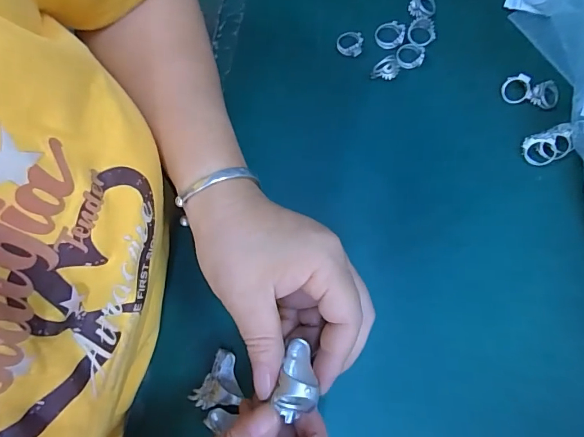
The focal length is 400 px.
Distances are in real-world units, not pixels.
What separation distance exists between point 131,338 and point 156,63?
15.8 centimetres

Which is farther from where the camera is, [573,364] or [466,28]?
[466,28]

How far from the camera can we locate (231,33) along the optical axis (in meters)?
0.340

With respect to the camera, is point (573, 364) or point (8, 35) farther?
point (573, 364)

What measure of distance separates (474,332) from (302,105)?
0.714 ft

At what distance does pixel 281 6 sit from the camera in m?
0.342

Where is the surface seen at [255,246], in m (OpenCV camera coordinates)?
(-0.018, 0.014, 0.197)

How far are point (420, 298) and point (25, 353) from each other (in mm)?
242

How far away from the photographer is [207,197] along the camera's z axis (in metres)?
0.211

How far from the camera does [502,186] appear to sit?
1.003 ft

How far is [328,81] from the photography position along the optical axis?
33.1 centimetres

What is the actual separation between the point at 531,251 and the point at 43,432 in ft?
1.057

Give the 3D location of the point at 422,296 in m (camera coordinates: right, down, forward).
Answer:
(0.096, 0.057, 0.294)

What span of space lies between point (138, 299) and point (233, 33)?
0.237 metres

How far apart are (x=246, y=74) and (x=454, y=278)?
0.761 ft

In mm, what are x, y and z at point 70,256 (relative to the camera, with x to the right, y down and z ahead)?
(-102, 18, 184)

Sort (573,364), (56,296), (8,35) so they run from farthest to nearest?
(573,364) > (56,296) > (8,35)

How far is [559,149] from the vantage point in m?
0.301

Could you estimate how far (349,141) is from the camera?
319 mm

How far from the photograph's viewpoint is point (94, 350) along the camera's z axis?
0.664 feet

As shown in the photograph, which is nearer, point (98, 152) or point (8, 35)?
point (8, 35)

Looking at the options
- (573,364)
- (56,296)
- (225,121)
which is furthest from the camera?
(573,364)

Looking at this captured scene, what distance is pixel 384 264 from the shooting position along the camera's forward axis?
300 millimetres
